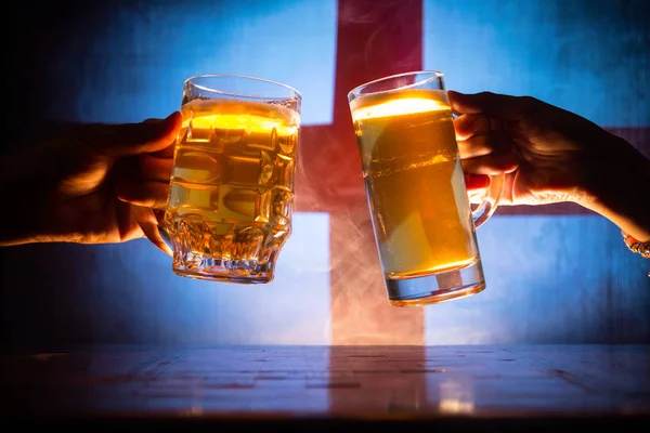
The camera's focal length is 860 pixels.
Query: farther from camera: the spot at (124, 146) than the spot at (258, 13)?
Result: No
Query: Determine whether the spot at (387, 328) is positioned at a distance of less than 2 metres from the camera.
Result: Yes
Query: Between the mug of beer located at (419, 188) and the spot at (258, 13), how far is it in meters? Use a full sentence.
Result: The real-world distance between the spot at (258, 13) and the mug of beer located at (419, 188) is approximately 0.385 metres.
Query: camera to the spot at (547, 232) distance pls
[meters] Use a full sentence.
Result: The spot at (547, 232) appears at a camera distance of 0.913 metres.
